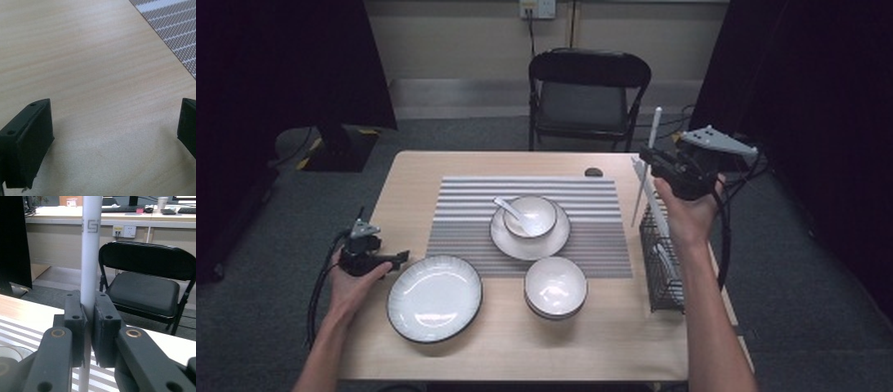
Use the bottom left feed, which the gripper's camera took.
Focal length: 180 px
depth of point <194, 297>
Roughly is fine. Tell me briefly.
1698 mm or so.
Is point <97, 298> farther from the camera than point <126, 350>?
Yes
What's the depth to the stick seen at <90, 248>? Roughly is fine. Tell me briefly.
Depth: 78 mm.
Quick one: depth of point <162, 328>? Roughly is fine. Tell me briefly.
Looks like 1414 mm.
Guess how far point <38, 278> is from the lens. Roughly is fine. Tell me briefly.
Roughly 2082 mm from the viewpoint.
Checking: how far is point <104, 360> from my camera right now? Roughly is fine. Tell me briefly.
84 mm.
